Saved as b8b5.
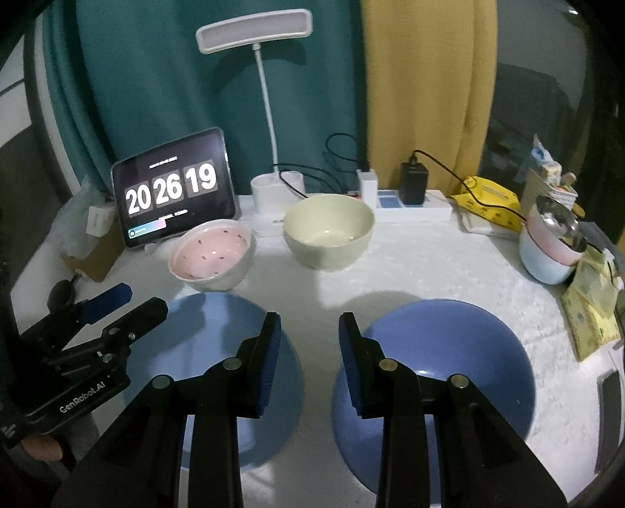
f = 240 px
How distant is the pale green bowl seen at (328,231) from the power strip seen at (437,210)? 7.9 inches
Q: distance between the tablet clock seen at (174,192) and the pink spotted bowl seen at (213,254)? 6.1 inches
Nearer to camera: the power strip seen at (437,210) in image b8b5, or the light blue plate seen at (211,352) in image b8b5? the light blue plate
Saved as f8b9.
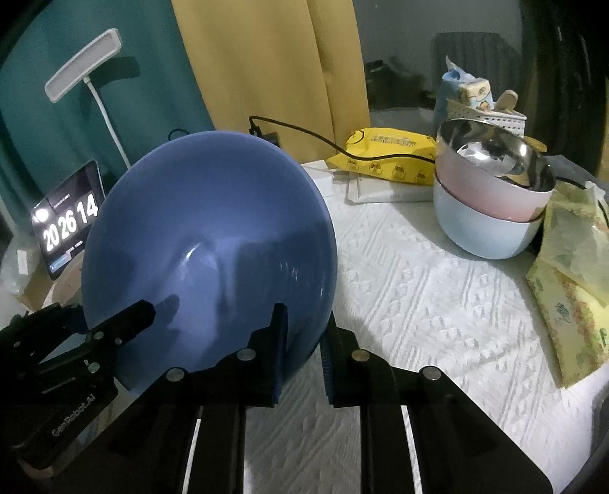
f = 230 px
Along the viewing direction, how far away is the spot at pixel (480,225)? 5.5 inches
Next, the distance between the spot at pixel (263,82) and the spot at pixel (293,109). 2.2 inches
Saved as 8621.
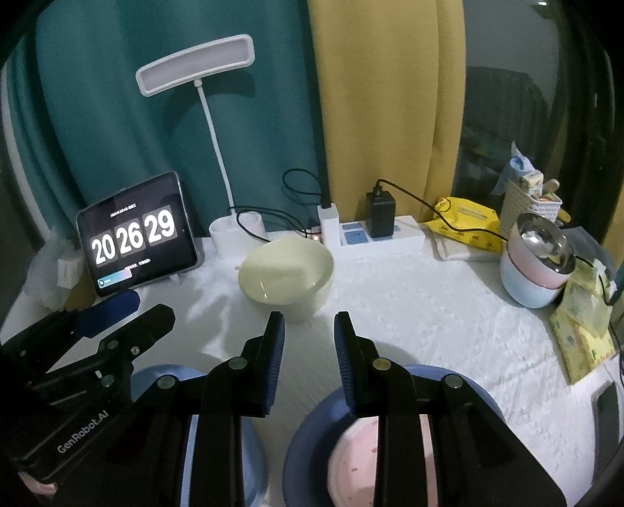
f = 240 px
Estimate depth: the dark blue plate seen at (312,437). 5.3 inches
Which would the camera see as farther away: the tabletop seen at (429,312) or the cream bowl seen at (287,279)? the cream bowl
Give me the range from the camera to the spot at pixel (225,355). 10.8 inches
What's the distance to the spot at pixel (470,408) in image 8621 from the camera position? 1.9 inches
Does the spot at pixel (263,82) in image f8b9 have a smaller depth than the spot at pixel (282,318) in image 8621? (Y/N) N
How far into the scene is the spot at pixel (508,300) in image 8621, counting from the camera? 10.4 inches
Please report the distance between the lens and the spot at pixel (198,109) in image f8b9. 12.3 inches
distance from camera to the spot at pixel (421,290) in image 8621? 12.5 inches
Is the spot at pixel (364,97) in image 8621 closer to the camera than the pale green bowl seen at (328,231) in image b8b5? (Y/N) Y
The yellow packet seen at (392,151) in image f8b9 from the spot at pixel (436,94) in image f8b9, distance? 16.6 inches
